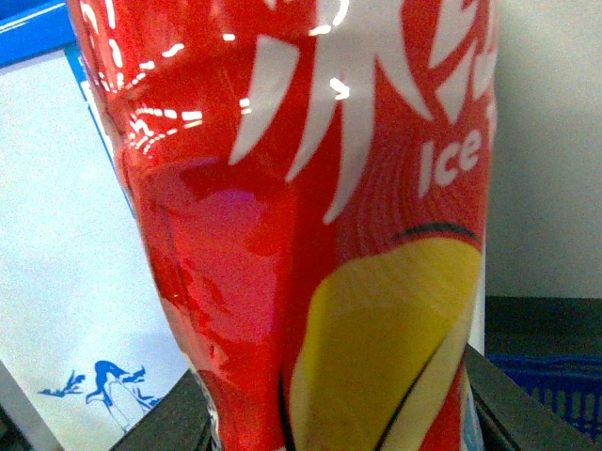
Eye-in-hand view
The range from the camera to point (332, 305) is 6 cm.
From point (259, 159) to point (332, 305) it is 3 cm.
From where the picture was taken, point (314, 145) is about 6 cm away.
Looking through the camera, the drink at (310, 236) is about 6 cm away.
